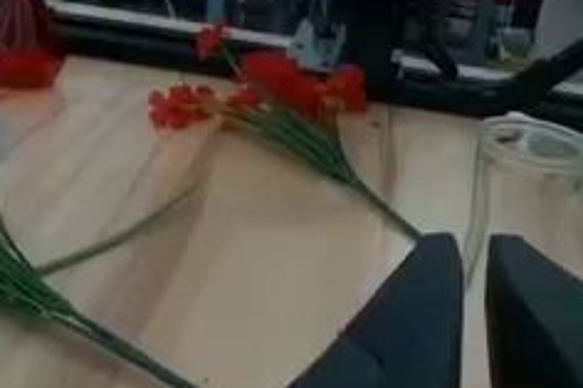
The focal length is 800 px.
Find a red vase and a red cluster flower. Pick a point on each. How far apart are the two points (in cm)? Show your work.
Red vase: pixel (18, 48), depth ~ 64.8 cm
Red cluster flower: pixel (176, 107), depth ~ 64.0 cm
Offset across the image ~ 14.1 cm
Depth offset = 64.8 - 64.0 = 0.8 cm
Distance = sqrt(offset across the image**2 + depth offset**2) = sqrt(14.1**2 + 0.8**2) = 14.1 cm
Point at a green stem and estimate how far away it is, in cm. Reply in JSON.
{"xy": [77, 324], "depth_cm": 37.5}
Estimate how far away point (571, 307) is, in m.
0.082
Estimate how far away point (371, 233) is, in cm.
51.7
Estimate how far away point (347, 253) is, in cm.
49.0
